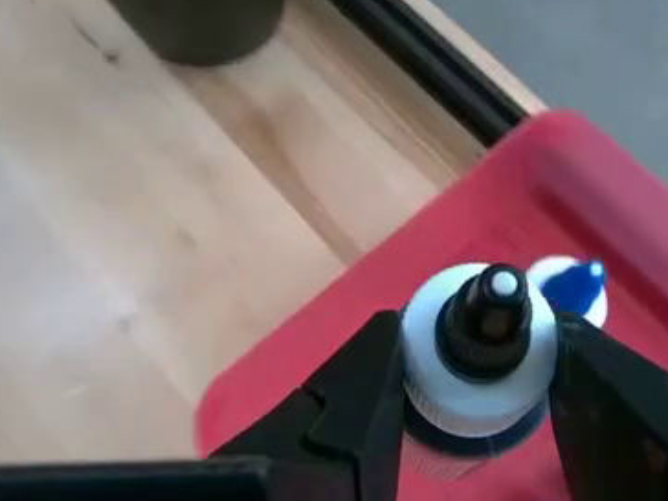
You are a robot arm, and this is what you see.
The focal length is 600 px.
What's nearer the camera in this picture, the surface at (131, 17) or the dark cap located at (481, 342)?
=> The dark cap located at (481, 342).
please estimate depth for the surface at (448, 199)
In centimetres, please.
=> 22.2 cm.
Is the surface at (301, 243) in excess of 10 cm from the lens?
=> Yep.
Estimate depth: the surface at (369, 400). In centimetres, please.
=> 7.2 cm.
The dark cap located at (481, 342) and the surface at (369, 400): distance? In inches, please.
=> 0.9 in.
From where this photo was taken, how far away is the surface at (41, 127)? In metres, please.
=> 0.308 m.
